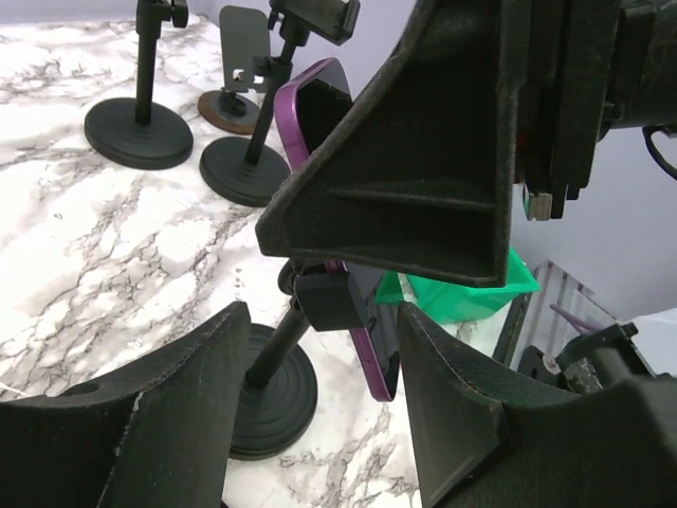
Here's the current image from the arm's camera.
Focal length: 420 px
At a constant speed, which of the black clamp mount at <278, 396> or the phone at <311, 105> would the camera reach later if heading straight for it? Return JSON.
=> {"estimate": "the black clamp mount"}
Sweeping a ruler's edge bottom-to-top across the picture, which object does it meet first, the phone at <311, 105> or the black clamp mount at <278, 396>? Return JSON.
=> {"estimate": "the black clamp mount"}
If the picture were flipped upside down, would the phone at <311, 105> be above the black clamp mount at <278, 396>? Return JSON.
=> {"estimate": "no"}
